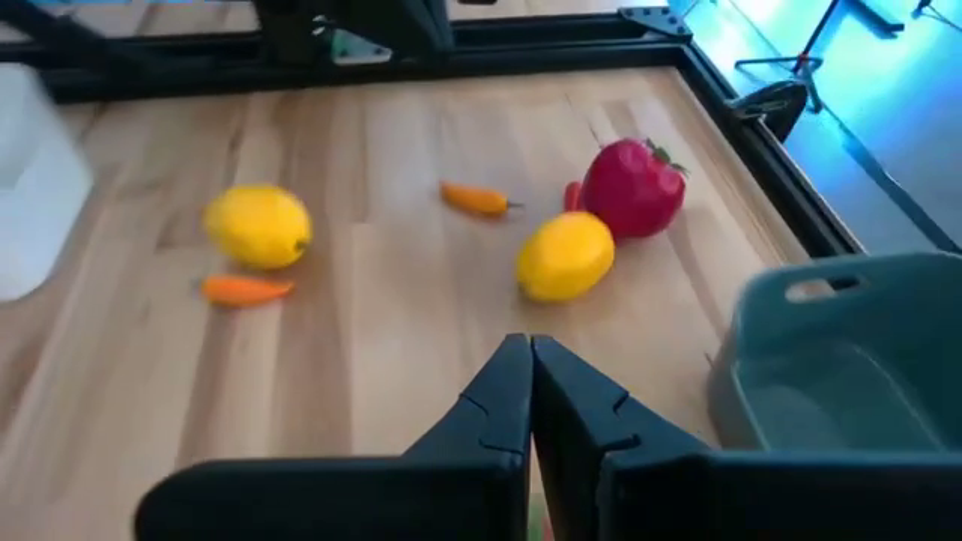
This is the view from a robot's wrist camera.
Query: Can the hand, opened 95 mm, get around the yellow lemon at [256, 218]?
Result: Yep.
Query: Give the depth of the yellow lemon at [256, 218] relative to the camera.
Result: It's about 0.292 m away.
